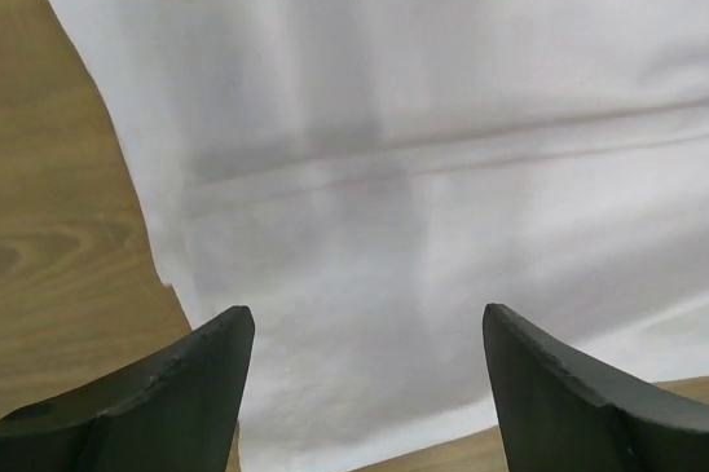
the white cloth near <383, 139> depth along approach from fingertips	7 centimeters
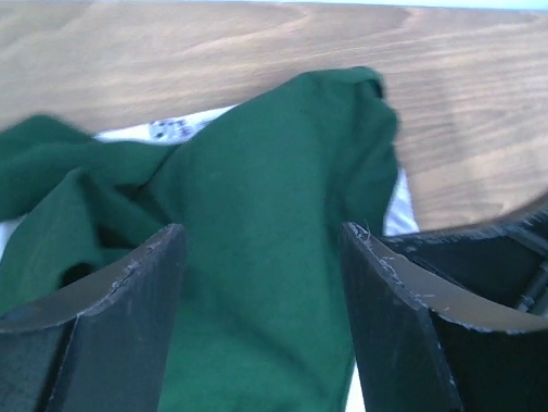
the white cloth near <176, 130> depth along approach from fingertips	8 centimeters
